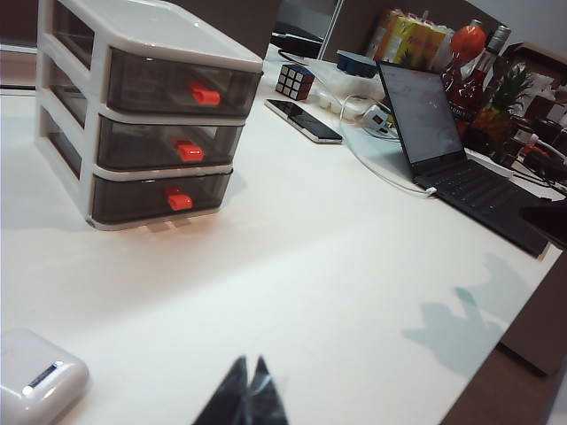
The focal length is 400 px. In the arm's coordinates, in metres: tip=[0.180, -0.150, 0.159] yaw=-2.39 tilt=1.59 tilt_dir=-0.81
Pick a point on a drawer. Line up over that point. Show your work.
Drawer: at (146, 84)
Where the gripper would land: below the image
Gap right in the image ≈ -0.097 m
Gap up in the image ≈ 0.222 m
Image right, in the arm's axes = (cos(yaw), sin(yaw)) = (cos(-2.39), sin(-2.39)) = (-0.731, -0.683)
Image up, in the arm's axes = (-sin(yaw), cos(yaw)) = (0.683, -0.731)
Move = gap right · image right + gap up · image up = -0.097 · (-0.731, -0.683) + 0.222 · (0.683, -0.731) = (0.223, -0.096) m
Target = tip + move = (0.180, -0.150) + (0.223, -0.096) = (0.403, -0.246) m
Length of the move = √(0.223² + (-0.096)²) = 0.243 m
Already lined up (within 0.02 m)? 0.243 ≥ 0.02, so no
